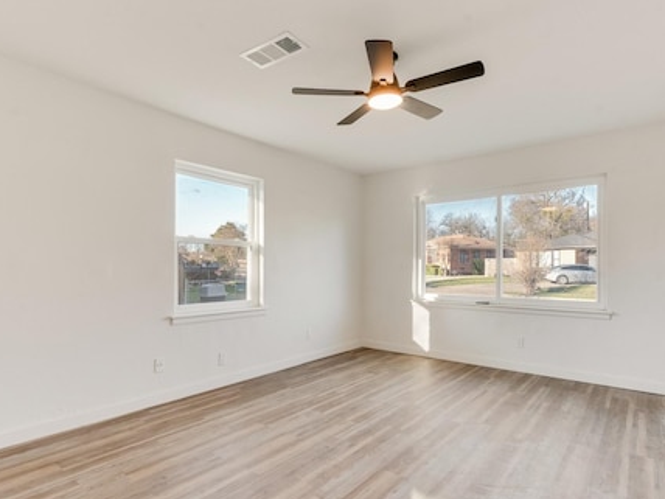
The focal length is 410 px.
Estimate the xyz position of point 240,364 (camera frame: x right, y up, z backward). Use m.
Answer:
(-0.98, -1.22, -4.25)

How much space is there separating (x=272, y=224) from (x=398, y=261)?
199 centimetres

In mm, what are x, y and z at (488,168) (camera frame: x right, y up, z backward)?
(1877, 961, -5009)

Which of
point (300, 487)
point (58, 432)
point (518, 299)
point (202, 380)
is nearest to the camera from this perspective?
point (300, 487)

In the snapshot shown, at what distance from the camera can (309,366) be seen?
4.91m

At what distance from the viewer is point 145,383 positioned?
3423mm

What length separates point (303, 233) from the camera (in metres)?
5.13

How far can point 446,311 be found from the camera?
5269 mm

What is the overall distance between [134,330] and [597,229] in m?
4.62

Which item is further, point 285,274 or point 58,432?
point 285,274

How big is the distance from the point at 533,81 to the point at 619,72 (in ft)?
1.80

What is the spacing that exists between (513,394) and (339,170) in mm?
3494

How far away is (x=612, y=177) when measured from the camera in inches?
166

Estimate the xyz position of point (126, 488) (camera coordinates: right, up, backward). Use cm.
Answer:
(-113, -131, -216)

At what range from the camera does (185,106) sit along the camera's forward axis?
3550mm

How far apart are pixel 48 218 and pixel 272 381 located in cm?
252

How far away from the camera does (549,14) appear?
2.31 meters

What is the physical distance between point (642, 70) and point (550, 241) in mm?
2039

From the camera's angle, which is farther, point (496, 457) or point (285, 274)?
point (285, 274)

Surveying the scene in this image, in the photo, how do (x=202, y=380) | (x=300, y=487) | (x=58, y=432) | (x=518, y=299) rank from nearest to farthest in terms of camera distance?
(x=300, y=487) < (x=58, y=432) < (x=202, y=380) < (x=518, y=299)

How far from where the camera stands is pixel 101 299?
319 cm

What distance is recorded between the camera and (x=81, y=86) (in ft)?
10.3

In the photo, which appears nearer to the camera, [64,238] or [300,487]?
[300,487]
